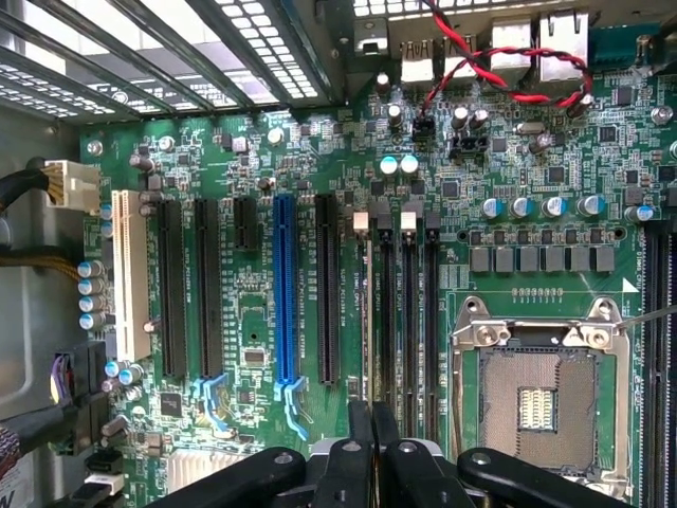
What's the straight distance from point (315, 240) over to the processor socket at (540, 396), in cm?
Approx. 12.7 cm
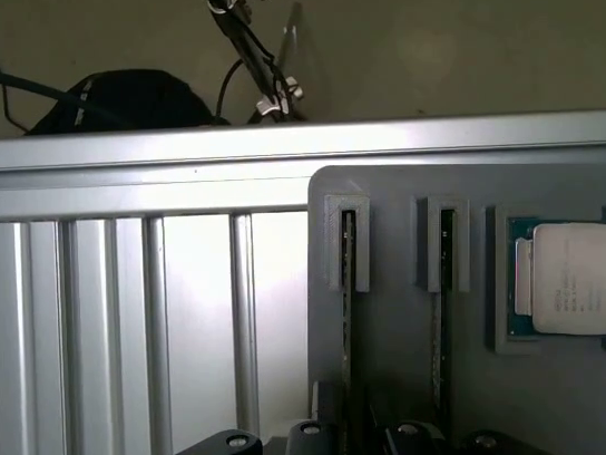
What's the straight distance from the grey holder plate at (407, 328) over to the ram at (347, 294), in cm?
Approx. 3.3 cm
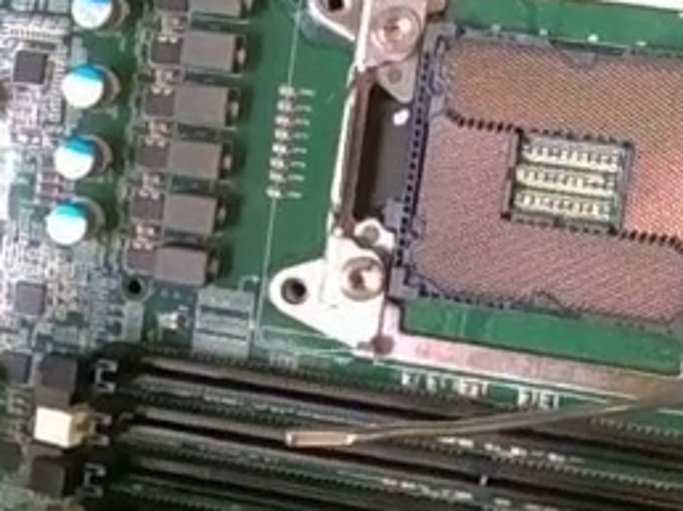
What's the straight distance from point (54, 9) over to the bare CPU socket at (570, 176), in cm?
Approx. 10.6 cm
